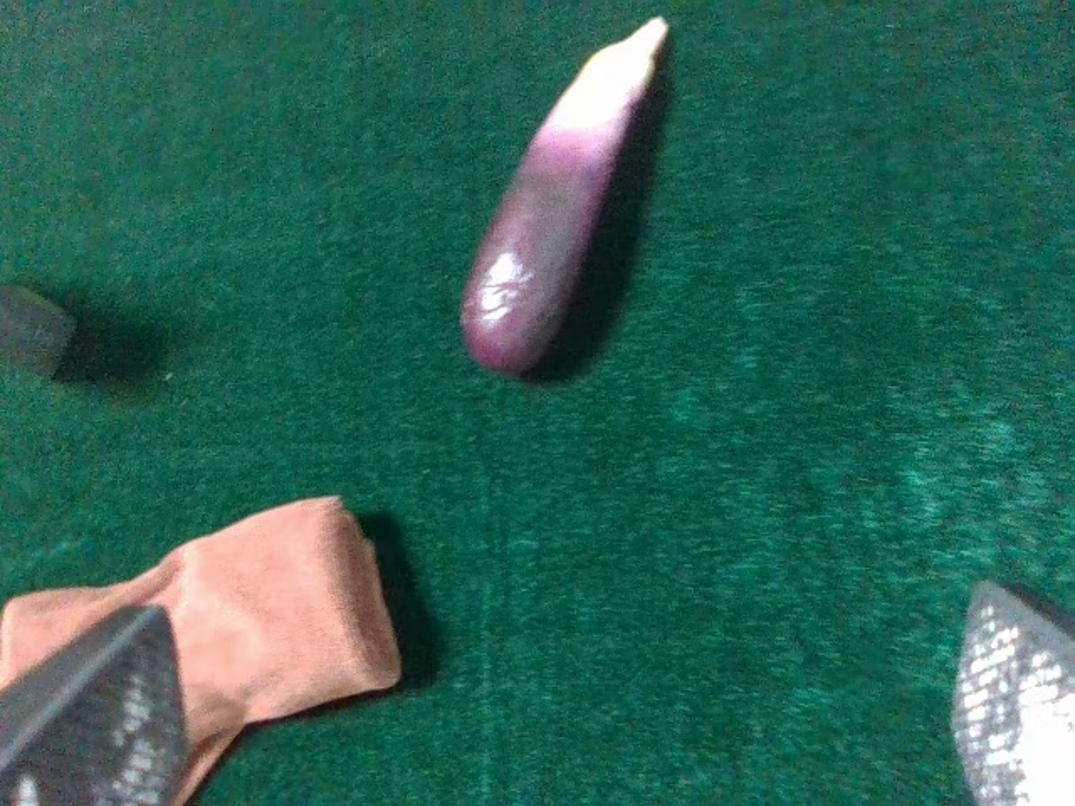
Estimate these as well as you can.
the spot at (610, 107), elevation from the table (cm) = 2.7
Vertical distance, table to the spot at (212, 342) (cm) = 0.0
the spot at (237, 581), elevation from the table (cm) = 3.6
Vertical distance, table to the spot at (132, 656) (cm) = 33.2
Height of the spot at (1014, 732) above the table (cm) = 31.6
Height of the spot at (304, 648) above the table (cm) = 4.0
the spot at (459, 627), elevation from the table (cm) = 0.0
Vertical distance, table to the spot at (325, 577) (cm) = 4.0
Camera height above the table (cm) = 42.9
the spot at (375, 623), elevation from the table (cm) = 1.8
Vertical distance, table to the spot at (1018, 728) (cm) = 31.7
